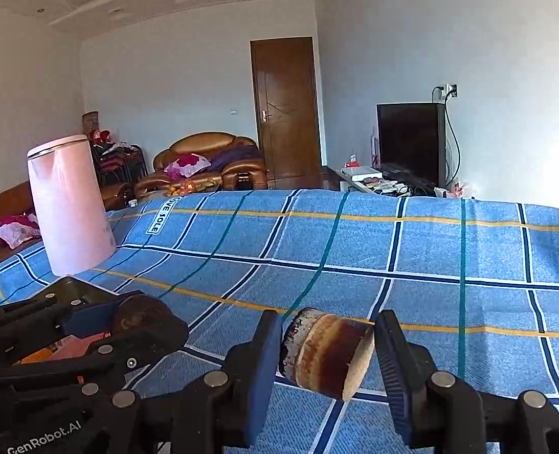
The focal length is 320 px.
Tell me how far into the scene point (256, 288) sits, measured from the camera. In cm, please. 33.8
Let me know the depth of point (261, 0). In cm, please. 361.4
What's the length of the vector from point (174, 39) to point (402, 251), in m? 4.560
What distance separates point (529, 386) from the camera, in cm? 14.2
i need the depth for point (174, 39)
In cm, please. 366.1
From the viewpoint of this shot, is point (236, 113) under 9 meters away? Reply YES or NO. YES.
